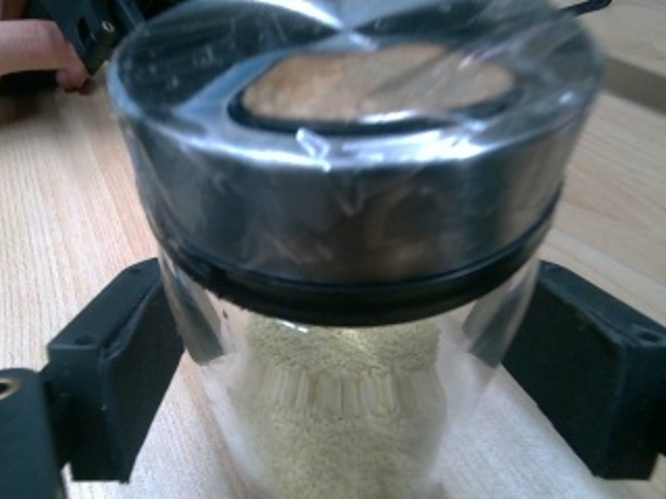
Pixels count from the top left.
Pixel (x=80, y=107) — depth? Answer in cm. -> 26.3 cm
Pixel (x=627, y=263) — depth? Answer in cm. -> 17.5 cm
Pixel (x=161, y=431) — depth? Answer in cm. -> 12.5 cm
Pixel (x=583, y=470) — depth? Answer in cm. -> 12.2 cm
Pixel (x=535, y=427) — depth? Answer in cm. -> 13.0 cm
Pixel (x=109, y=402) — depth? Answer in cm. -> 6.4 cm
